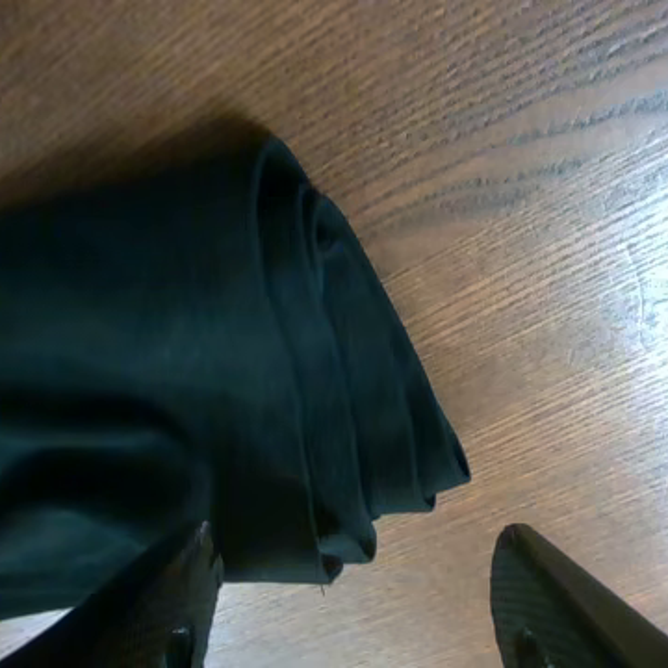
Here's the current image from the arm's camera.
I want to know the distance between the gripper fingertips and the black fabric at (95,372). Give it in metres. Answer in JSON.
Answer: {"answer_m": 0.115}
